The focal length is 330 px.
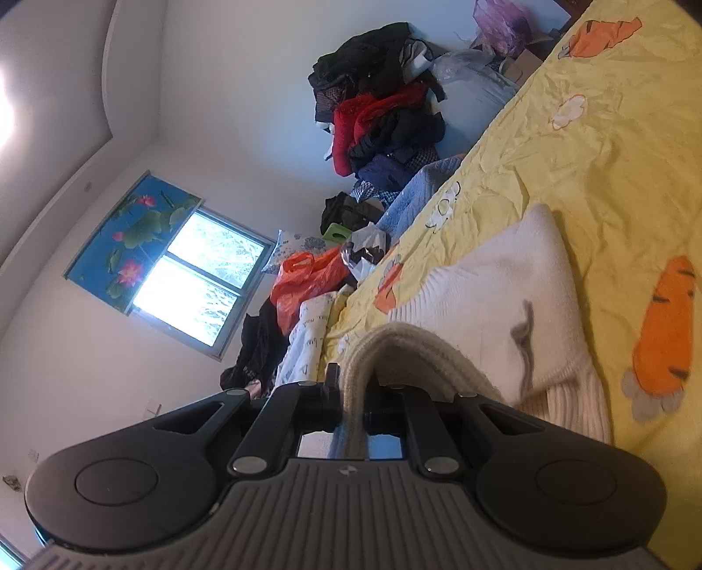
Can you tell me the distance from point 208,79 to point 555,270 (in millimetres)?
2862

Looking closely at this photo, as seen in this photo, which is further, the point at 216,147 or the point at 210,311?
the point at 216,147

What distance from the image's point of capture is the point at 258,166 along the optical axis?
108.68 inches

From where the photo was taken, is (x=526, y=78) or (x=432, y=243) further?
(x=526, y=78)

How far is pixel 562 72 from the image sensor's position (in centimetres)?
30.8

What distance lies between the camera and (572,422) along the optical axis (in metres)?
0.155

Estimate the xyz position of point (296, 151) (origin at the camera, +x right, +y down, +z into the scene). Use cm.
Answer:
(-41.6, -118.6, 253.4)

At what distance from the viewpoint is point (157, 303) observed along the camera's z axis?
2.198 m

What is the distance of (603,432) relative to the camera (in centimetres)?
13.5

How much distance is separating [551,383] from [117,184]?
3.316 m

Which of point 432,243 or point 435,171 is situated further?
point 435,171

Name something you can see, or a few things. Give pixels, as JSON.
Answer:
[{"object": "bright window", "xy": [206, 281]}]

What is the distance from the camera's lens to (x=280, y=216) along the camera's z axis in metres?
2.873

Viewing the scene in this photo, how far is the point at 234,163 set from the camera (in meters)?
2.781

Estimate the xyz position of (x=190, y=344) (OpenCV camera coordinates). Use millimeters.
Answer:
(-1130, 367, 2164)

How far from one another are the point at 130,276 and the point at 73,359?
0.802 m

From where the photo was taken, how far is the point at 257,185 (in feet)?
9.643

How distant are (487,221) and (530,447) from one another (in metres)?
0.380
